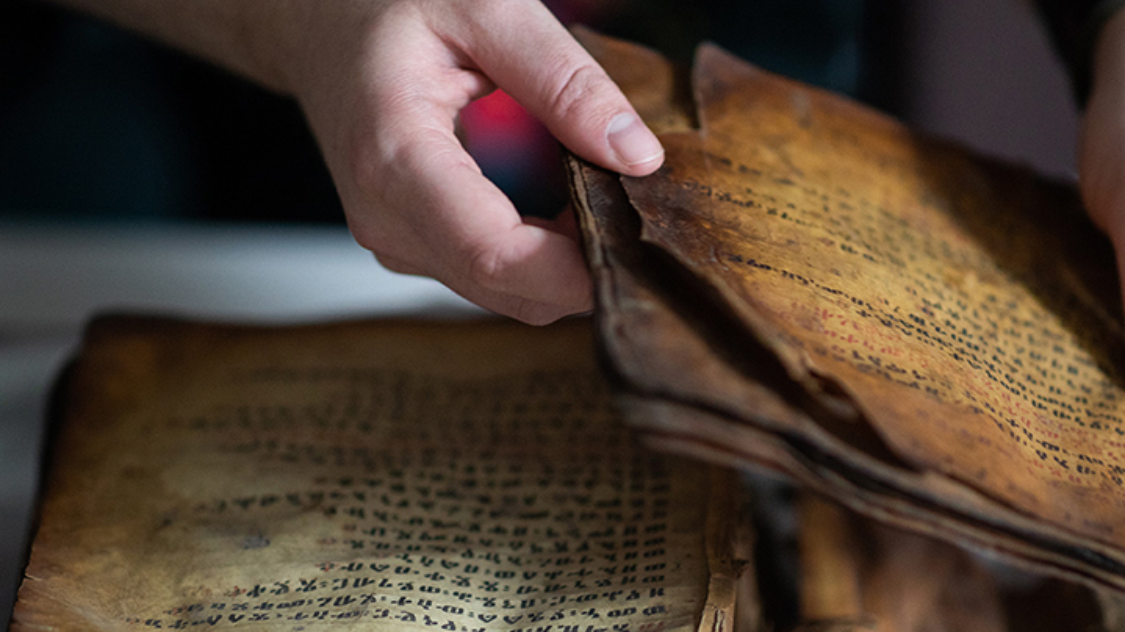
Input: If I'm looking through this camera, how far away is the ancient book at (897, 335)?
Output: Somewhere near 44 centimeters.
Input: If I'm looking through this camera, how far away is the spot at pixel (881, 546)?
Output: Somewhere near 57 centimeters.
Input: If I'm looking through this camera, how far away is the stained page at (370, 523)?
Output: Somewhere near 48 centimeters.
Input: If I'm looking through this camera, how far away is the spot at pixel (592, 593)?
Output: Somewhere near 45 centimeters.
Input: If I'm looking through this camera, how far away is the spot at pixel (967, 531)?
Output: Somewhere near 41 centimeters.
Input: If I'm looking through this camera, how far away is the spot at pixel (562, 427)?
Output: Somewhere near 52 centimeters.
